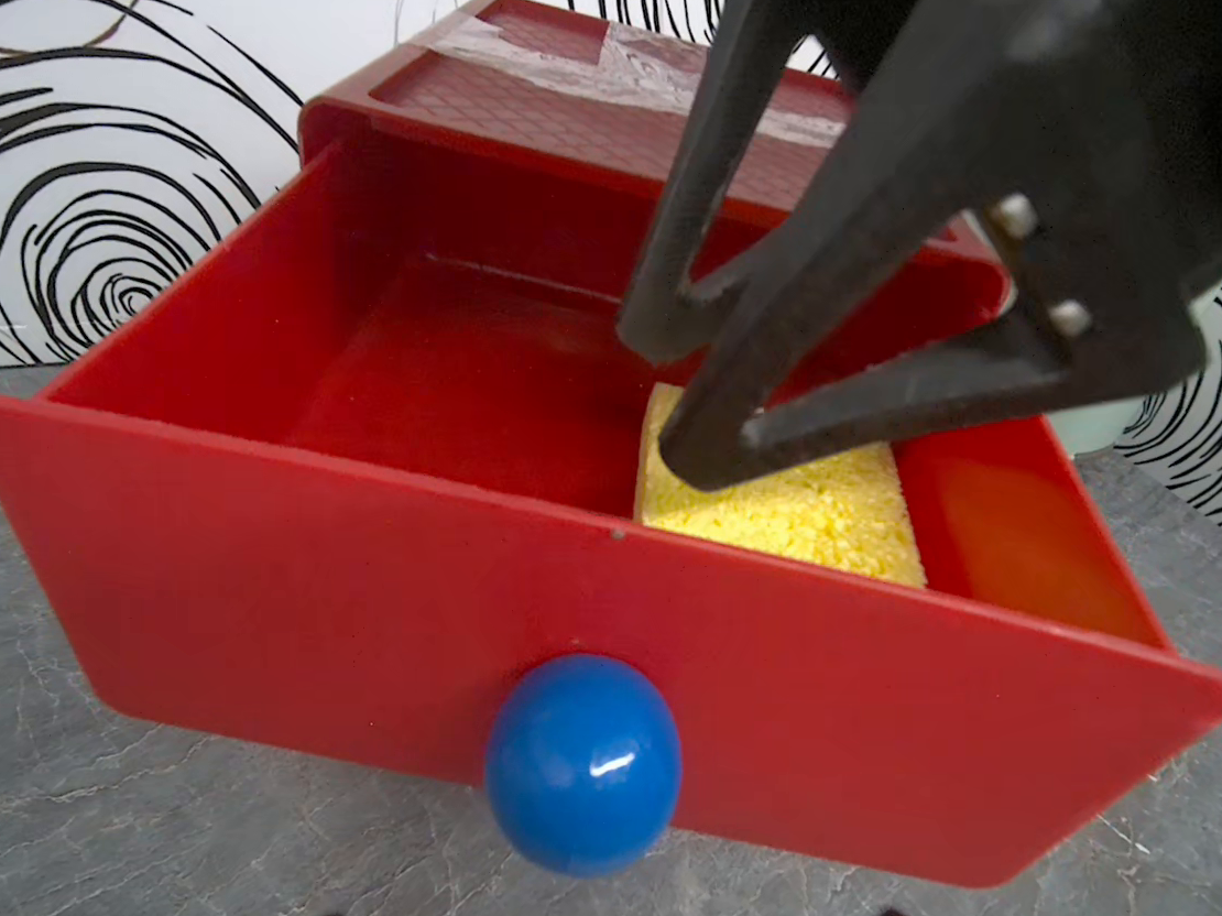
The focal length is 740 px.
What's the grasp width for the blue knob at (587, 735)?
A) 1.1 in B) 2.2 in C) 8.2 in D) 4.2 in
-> A) 1.1 in
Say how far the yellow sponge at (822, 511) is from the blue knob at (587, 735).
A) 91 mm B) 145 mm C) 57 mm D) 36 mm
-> A) 91 mm
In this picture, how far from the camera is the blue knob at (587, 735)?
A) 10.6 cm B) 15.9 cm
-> A) 10.6 cm
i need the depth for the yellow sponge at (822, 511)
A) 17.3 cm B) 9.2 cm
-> A) 17.3 cm
